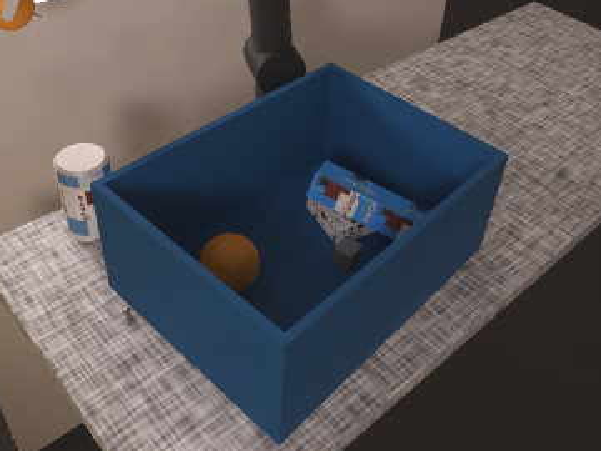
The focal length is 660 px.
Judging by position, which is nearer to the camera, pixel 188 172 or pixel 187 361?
pixel 187 361

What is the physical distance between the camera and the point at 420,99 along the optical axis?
120.5 cm

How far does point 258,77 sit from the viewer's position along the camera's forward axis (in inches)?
37.33

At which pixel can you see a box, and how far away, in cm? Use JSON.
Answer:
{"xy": [363, 200], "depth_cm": 87.3}

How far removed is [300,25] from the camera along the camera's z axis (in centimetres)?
144.2

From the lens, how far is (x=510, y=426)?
5.844 ft

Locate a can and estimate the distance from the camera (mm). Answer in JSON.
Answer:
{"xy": [75, 187], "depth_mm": 835}

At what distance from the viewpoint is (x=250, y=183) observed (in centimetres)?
94.9

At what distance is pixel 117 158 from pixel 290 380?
31.75 inches

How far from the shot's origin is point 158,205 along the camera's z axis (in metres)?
0.83

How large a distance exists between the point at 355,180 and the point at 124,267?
1.045 feet

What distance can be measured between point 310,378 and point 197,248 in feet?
0.96

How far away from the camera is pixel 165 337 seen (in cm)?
79.9

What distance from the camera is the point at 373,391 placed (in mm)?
765

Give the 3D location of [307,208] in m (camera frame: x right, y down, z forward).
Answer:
(0.010, -0.025, 0.971)

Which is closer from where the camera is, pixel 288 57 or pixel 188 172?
pixel 188 172

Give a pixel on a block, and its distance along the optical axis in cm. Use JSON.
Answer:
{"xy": [347, 253], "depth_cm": 87.2}

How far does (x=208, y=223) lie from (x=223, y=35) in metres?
0.54

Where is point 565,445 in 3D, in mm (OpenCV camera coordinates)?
(686, 566, 1751)
